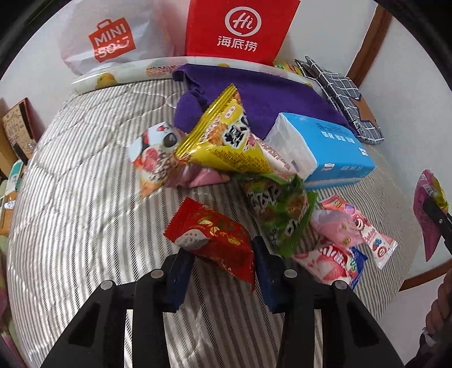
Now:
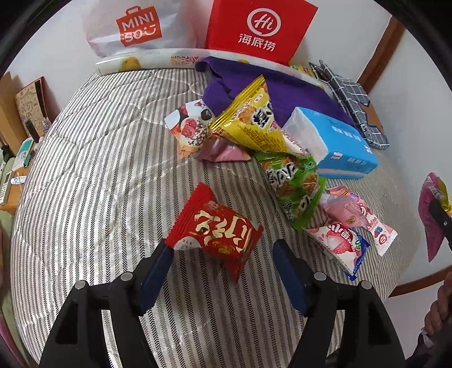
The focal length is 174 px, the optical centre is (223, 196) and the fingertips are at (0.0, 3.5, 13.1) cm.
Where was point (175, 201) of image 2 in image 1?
[149, 237]
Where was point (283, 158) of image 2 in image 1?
[263, 180]
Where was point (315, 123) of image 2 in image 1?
[301, 131]
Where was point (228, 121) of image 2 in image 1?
[196, 145]
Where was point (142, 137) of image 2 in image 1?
[115, 164]
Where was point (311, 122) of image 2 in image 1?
[297, 130]
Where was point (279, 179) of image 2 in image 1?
[260, 204]
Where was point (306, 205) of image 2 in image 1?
[293, 231]
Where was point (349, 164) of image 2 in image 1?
[343, 172]
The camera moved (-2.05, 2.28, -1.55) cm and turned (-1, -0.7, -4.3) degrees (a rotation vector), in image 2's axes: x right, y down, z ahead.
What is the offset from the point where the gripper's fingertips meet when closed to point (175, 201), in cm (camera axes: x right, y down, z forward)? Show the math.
Match in image 1: (149, 237)
Lens distortion: too large to triangulate
Estimated depth ≈ 15.4 cm
Right of the camera = (x − centre x) × depth ÷ focal length = (175 − 223) × 15.4 ÷ 174 = -4.2 cm
Down from the camera = (y − centre y) × depth ÷ focal length = (201 − 196) × 15.4 ÷ 174 = 0.4 cm
Offset = (right, down, depth) − fingertips = (-4.2, 0.4, 15.4) − (0.0, 3.5, 13.1) = (-4.2, -3.1, 2.3) cm
Would the fingertips close on that exact spot? no
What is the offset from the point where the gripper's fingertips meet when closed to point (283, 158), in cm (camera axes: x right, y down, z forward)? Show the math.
Match in image 1: (263, 180)
Lens distortion: too large to triangulate
Estimated depth ≈ 15.6 cm
Right of the camera ≈ 5.7 cm
Down from the camera ≈ -3.7 cm
Offset = (right, down, depth) − fingertips = (5.7, -3.7, 15.6) − (0.0, 3.5, 13.1) = (5.7, -7.2, 2.5) cm
Would the fingertips close on that exact spot? no
